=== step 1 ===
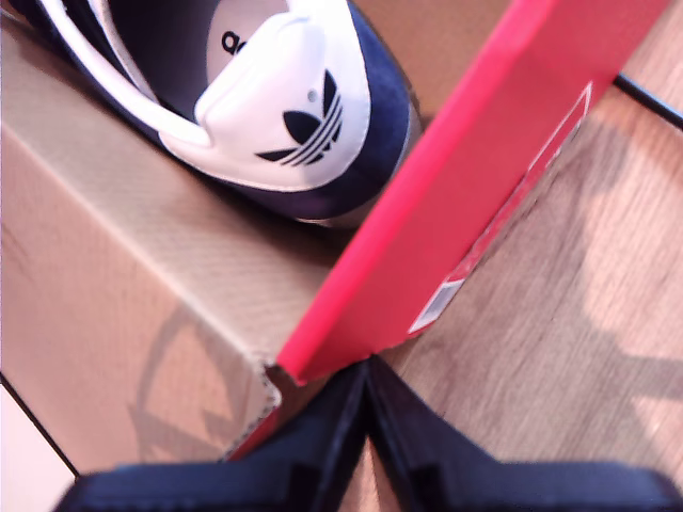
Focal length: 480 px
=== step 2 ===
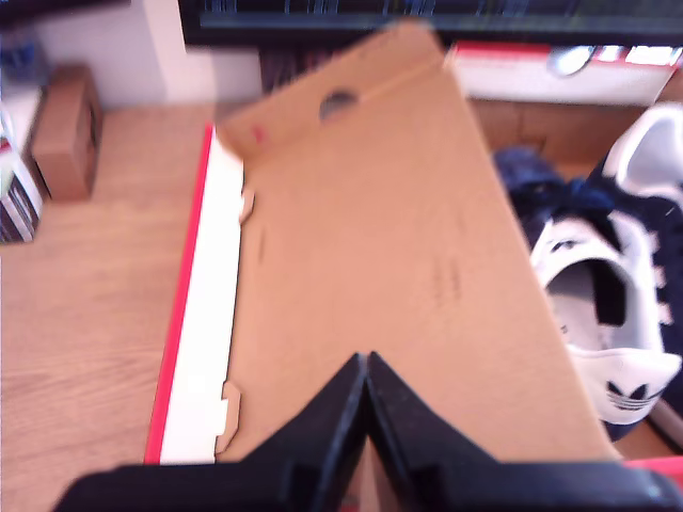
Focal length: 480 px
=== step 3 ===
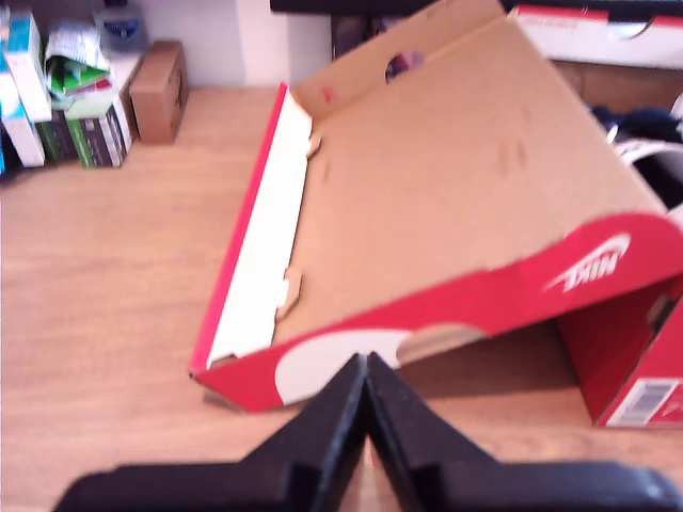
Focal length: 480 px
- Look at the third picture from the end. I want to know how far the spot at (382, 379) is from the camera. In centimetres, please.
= 11
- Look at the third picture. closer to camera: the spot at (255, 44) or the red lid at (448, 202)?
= red lid at (448, 202)
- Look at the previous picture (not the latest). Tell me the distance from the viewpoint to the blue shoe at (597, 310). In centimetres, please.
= 33
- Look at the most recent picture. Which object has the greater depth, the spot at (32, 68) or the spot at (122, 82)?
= spot at (122, 82)
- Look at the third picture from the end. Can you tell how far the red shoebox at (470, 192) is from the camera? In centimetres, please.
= 10
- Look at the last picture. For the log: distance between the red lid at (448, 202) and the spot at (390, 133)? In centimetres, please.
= 12
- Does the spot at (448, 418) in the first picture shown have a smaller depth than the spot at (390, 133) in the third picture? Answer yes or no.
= Yes.
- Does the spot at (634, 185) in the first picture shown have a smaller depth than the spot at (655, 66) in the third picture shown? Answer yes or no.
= Yes.
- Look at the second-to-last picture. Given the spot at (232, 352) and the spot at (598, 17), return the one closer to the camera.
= spot at (232, 352)
